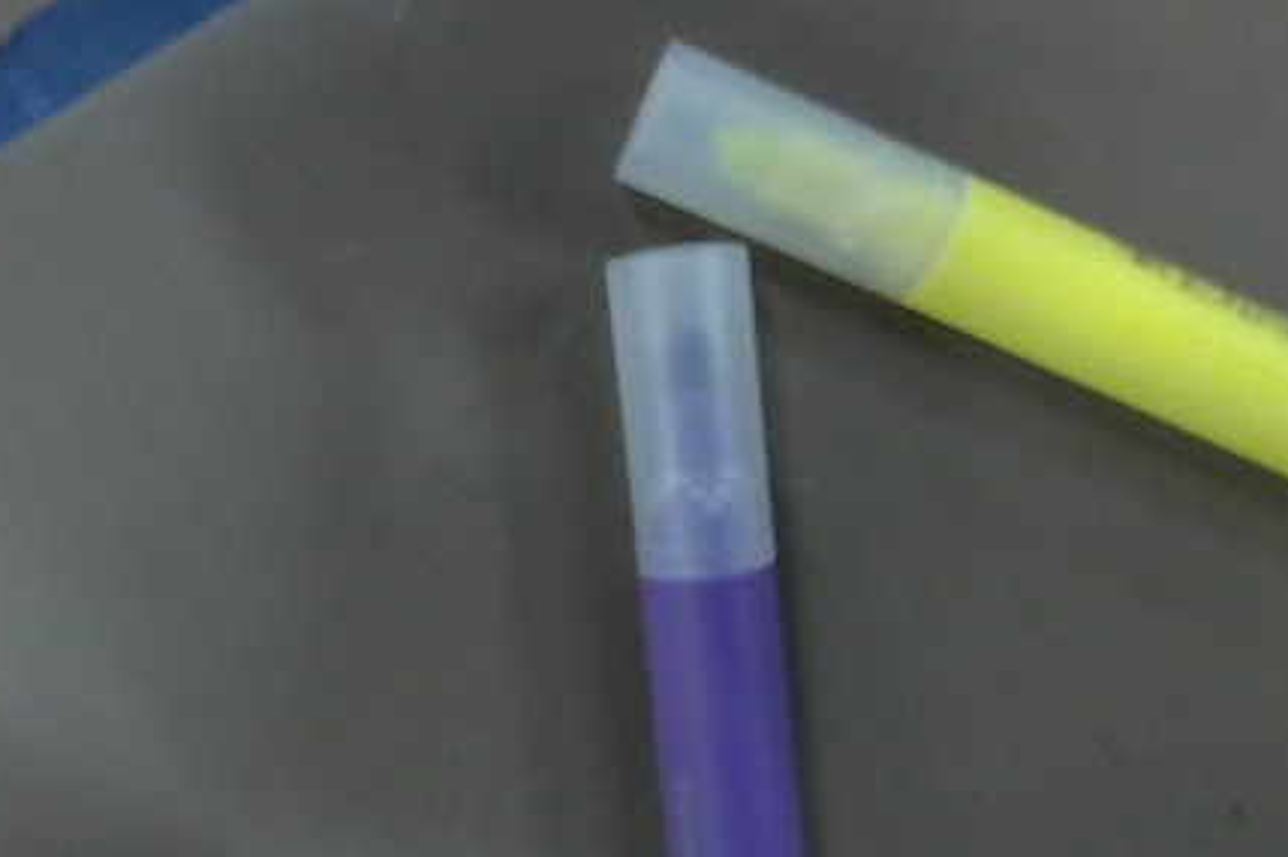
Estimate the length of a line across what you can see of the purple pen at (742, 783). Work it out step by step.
Physical size ≈ 1.6 cm
Opposite edges: (660, 792), (795, 778)
Apparent size = √((795 − 660)² + (792 − 778)²) = 136 px
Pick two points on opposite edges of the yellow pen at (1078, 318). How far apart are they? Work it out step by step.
Physical size ≈ 1.5 cm
Opposite edges: (1054, 374), (1113, 242)
Apparent size = √((1113 − 1054)² + (374 − 242)²) = 145 px
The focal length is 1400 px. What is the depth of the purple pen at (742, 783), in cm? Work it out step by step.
Distance from the camera = focal length × physical size / apparent size = 1400 × 1.6 / 136 = 16.5 cm
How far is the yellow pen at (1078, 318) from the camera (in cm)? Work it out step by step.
Distance from the camera = focal length × physical size / apparent size = 1400 × 1.5 / 145 = 14.5 cm
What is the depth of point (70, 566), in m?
0.16
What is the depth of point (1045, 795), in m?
0.17
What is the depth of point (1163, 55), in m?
0.16
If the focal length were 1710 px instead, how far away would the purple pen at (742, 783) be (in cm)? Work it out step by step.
Distance from the camera = focal length × physical size / apparent size = 1710 × 1.6 / 136 = 20.1 cm
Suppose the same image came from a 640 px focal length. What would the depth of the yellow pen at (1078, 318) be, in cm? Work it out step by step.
Distance from the camera = focal length × physical size / apparent size = 640 × 1.5 / 145 = 6.6 cm
